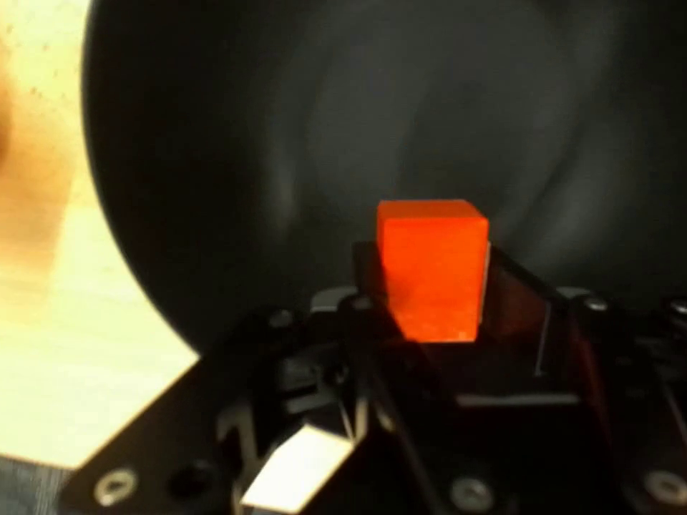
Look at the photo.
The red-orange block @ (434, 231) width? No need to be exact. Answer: 1 inch
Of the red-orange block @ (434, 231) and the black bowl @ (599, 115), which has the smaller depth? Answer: The red-orange block
